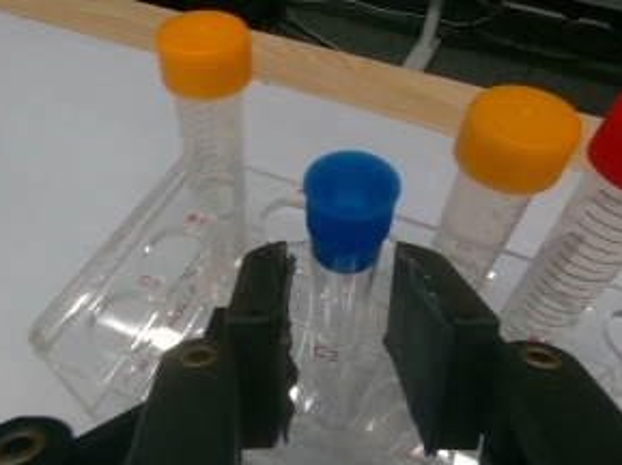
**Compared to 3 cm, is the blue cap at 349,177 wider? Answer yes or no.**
no

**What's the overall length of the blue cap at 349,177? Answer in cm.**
around 1.9 cm

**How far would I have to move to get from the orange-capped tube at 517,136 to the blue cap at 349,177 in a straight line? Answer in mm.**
roughly 37 mm

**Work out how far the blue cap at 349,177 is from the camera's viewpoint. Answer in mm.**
About 67 mm.

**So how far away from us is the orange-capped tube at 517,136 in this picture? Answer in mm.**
Close to 84 mm.

